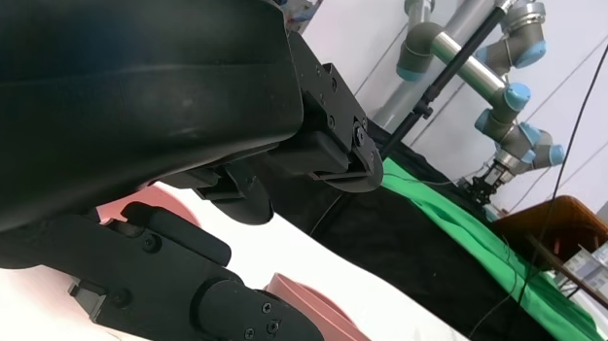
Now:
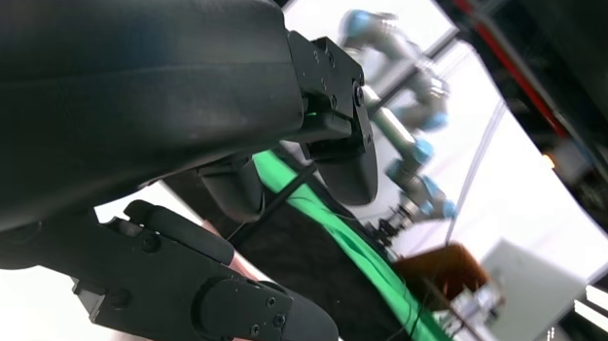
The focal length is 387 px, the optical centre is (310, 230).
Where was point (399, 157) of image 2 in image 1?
[489, 107]
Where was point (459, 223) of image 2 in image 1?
[572, 167]
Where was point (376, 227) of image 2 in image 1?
[472, 184]
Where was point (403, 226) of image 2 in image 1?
[502, 181]
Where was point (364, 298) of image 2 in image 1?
[462, 269]
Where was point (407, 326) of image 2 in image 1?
[513, 294]
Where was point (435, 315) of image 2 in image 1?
[548, 274]
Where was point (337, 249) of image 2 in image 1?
[427, 222]
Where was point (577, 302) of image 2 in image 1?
out of view
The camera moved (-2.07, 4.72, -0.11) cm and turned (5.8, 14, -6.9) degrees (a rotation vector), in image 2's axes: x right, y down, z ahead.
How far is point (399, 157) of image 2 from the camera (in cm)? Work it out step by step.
In image 1: (489, 107)
Lens distortion: small
Without the rotation = (489, 107) rotated by (-5.8, -14, 6.9) degrees = (391, 171)
Disparity in y = 171 - 157 = 14 px
Pixels from centre = 171 - 230 = -59 px
Depth = (focal length * move down - pixels from centre * move ahead) / disparity = (387 * 4.72 - (-59) * (-0.11)) / 14 = (1826.64 - 6.49) / 14 = 1820.15 / 14 = 130.0 cm
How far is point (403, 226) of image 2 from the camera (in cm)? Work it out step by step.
In image 1: (502, 181)
Lens distortion: small
Without the rotation = (502, 181) rotated by (-5.8, -14, 6.9) degrees = (396, 239)
Disparity in y = 239 - 226 = 13 px
Pixels from centre = 239 - 230 = 9 px
Depth = (focal length * move down - pixels from centre * move ahead) / disparity = (387 * 4.72 - 9 * (-0.11)) / 13 = (1826.64 - (-0.99)) / 13 = 1827.63 / 13 = 140.6 cm
